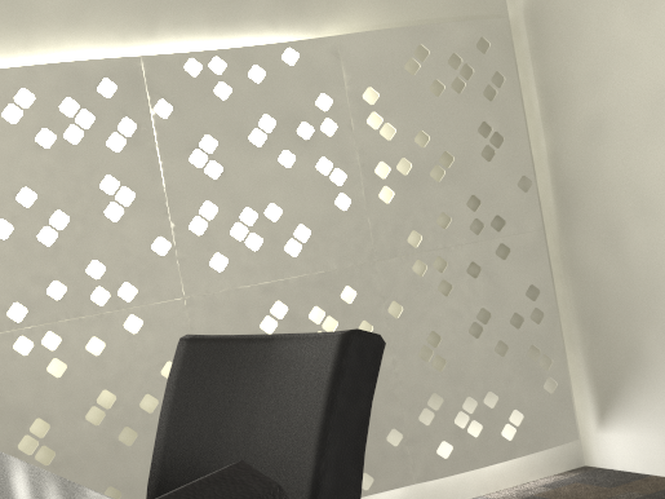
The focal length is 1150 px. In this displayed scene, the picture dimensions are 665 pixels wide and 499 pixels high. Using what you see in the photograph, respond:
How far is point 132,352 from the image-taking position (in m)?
2.96

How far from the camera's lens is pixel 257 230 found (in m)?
3.13

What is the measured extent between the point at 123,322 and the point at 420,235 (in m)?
0.98

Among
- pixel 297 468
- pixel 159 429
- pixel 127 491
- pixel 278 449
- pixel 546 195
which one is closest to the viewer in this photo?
pixel 297 468

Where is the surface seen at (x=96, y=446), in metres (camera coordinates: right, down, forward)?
(-0.61, 0.51, 2.88)

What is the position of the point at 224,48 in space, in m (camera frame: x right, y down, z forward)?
(-0.30, -0.56, 3.22)

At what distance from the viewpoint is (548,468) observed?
3621mm

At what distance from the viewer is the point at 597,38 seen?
336 cm

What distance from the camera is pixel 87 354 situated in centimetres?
291

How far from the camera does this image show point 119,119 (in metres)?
2.98

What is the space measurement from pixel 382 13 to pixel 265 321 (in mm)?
991

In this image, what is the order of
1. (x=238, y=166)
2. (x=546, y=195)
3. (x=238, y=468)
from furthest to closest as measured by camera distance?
1. (x=546, y=195)
2. (x=238, y=166)
3. (x=238, y=468)

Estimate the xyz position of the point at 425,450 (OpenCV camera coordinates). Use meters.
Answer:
(0.27, 0.58, 3.33)

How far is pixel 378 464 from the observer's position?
3.27m

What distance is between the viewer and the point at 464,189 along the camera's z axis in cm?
348

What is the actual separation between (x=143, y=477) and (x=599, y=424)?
1468 mm

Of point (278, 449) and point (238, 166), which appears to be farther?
point (238, 166)

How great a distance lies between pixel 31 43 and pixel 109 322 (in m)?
0.76

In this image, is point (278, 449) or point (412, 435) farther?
point (412, 435)

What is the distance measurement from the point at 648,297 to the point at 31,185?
174 cm

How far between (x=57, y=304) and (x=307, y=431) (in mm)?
2024

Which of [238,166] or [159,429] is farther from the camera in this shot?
[238,166]

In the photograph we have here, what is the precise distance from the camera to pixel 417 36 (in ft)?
11.2
